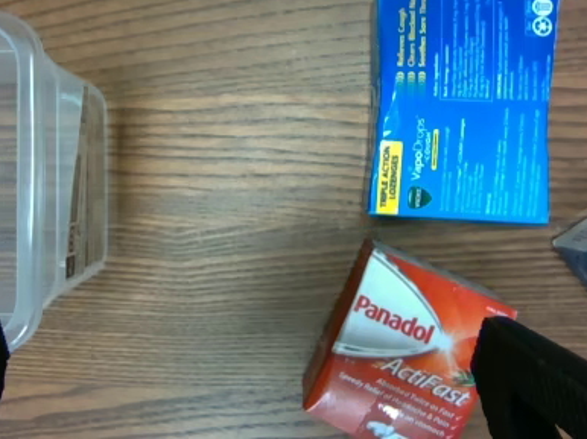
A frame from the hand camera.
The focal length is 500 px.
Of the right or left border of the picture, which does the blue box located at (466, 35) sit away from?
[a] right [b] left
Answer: [b] left
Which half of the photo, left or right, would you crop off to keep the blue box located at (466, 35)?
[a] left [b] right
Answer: [a] left
